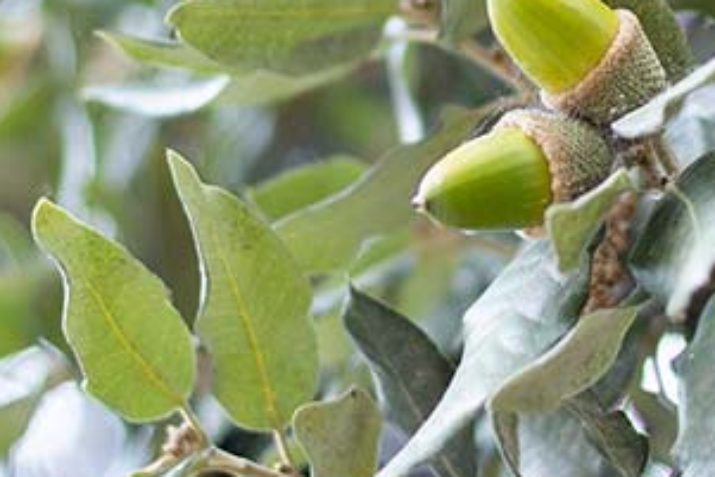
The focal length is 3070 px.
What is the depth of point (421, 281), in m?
0.595
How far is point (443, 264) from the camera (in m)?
0.599
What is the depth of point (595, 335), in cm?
39.8
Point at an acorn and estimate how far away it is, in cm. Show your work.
Location: (514, 172)
Edge pixels: (416, 207), (604, 141)
Size in the image = √((604 - 416)² + (207 - 141)²) = 199 px
Actual size ≈ 2.7 cm
Depth = focal length × actual size / size in the image = 3070 × 2.7 / 199 = 41.7 cm
